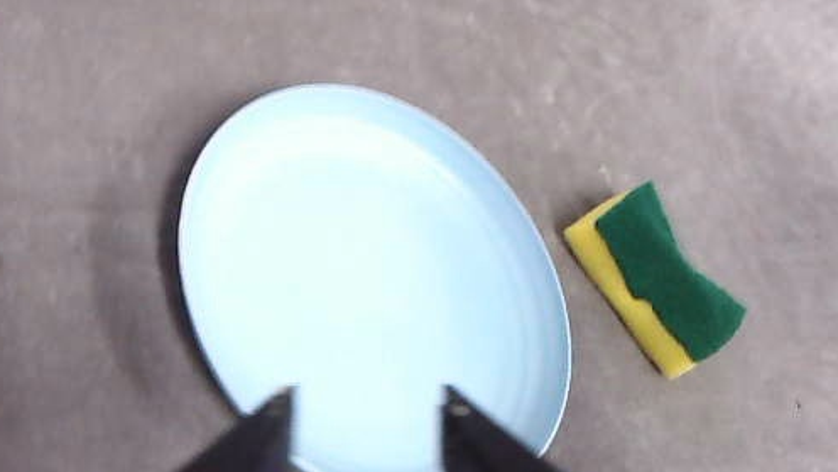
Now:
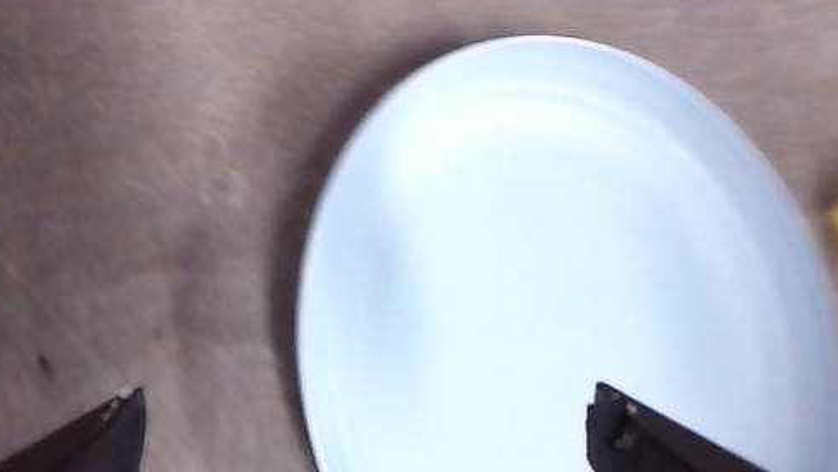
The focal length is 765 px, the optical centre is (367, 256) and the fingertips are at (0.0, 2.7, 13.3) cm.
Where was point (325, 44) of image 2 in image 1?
[201, 90]
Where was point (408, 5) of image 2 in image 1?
[258, 74]
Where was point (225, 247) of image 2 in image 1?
[128, 202]
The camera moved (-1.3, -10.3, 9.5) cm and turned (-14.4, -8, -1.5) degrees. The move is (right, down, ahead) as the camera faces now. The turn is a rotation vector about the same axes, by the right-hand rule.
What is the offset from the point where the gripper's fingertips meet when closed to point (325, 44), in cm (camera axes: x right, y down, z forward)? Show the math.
Match in image 1: (201, 90)
Lens distortion: small
With the camera's turn undone = (201, 90) rotated by (14.4, 8, 1.5) degrees = (308, -125)
Parallax in y = -125 - 44 = -169 px
Pixels from centre = -125 - 256 = -381 px
Depth = (focal length * move down - pixels from centre * move ahead) / parallax = (765 * (-10.3) - (-381) * 9.5) / (-169) = (-7879.5 - (-3619.5)) / (-169) = -4260 / (-169) = 25.2 cm
Right of the camera = (x - centre x) * depth / focal length = (325 - 367) * 25.2 / 765 = -1.4 cm
Down from the camera = (y - centre y) * depth / focal length = (44 - 256) * 25.2 / 765 = -7.0 cm
Offset = (right, down, depth) - fingertips = (-1.4, -7.0, 25.2) - (0.0, 2.7, 13.3) = (-1.4, -9.7, 11.9) cm
Between the fingers? no
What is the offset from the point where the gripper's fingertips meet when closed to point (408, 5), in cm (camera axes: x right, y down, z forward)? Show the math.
Match in image 1: (258, 74)
Lens distortion: small
With the camera's turn undone = (258, 74) rotated by (14.4, 8, 1.5) degrees = (369, -146)
Parallax in y = -146 - 5 = -151 px
Pixels from centre = -146 - 256 = -402 px
Depth = (focal length * move down - pixels from centre * move ahead) / parallax = (765 * (-10.3) - (-402) * 9.5) / (-151) = (-7879.5 - (-3819)) / (-151) = -4060.5 / (-151) = 26.9 cm
Right of the camera = (x - centre x) * depth / focal length = (408 - 367) * 26.9 / 765 = 1.4 cm
Down from the camera = (y - centre y) * depth / focal length = (5 - 256) * 26.9 / 765 = -8.8 cm
Offset = (right, down, depth) - fingertips = (1.4, -8.8, 26.9) - (0.0, 2.7, 13.3) = (1.4, -11.5, 13.6) cm
Between the fingers? no
